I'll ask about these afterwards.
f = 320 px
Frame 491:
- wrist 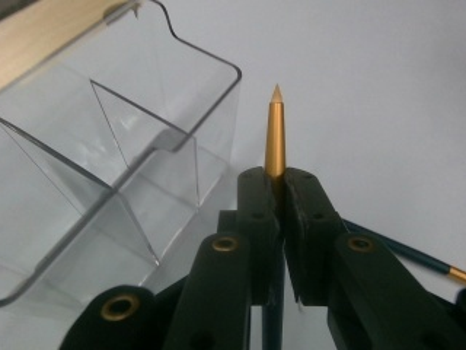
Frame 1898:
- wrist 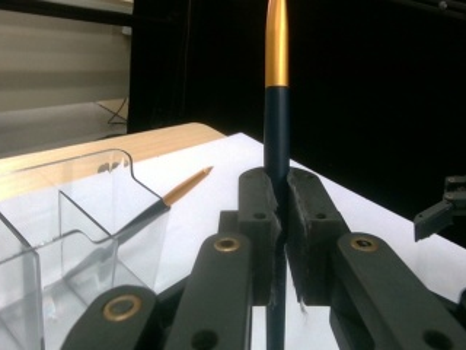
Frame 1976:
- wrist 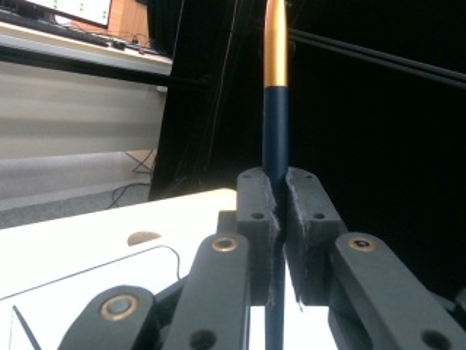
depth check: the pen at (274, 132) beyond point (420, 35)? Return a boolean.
False
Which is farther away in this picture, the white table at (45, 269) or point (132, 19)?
Point (132, 19).
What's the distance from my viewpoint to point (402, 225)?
100.0 cm.
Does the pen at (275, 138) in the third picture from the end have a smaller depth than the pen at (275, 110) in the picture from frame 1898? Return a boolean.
True
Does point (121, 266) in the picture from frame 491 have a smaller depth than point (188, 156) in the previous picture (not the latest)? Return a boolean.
True
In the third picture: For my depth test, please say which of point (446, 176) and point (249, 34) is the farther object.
Point (249, 34).
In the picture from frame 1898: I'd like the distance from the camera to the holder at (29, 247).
14.2 cm.
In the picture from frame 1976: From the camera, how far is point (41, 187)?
156.6 cm.
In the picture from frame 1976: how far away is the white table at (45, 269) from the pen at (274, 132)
30.4 cm.
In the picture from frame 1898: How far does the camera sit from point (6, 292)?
13.6 cm.
